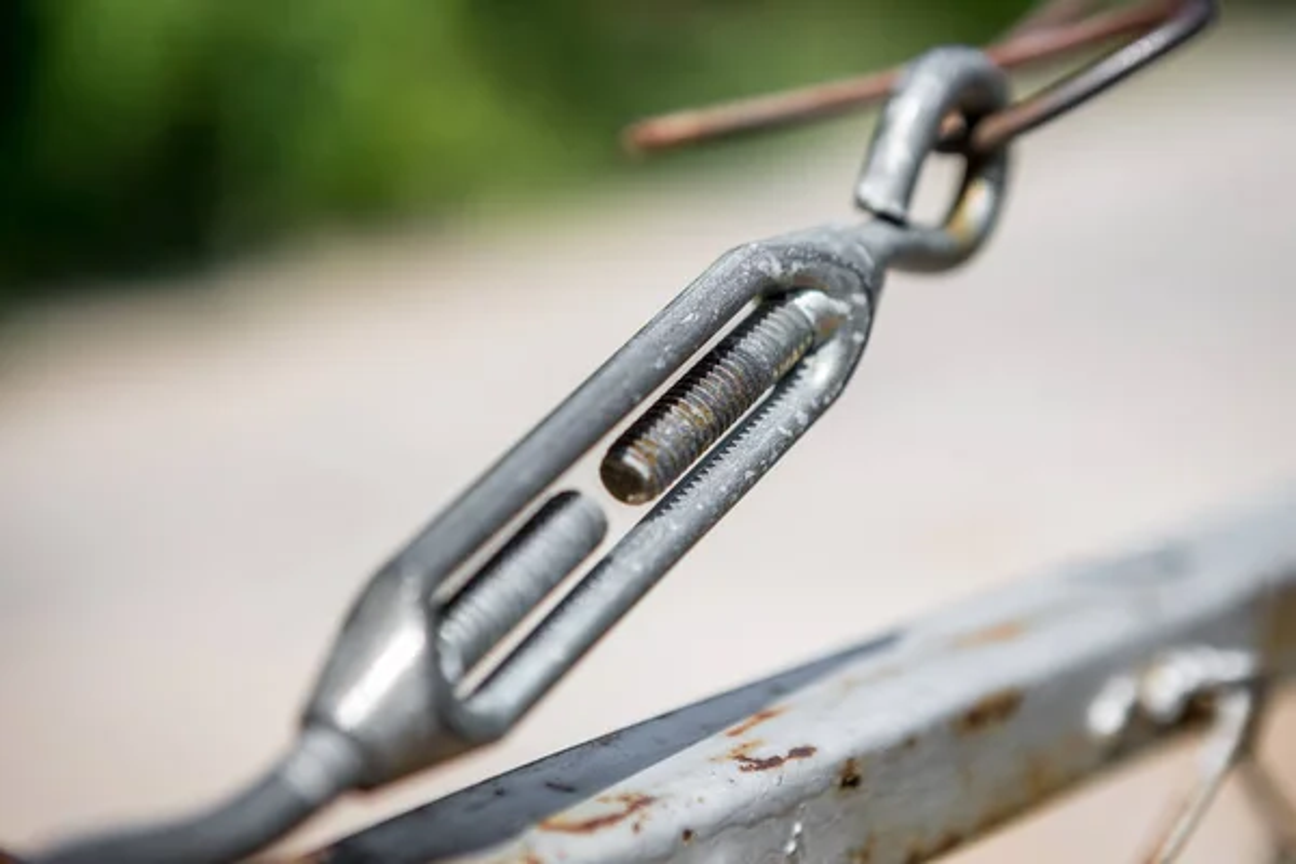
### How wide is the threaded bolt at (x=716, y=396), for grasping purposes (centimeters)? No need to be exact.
1

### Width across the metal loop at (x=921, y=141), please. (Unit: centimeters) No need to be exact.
2

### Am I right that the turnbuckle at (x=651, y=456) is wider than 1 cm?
Yes

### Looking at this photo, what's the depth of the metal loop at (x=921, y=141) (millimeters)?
405

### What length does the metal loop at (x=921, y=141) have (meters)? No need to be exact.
0.04

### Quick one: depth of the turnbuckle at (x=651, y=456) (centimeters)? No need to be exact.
34

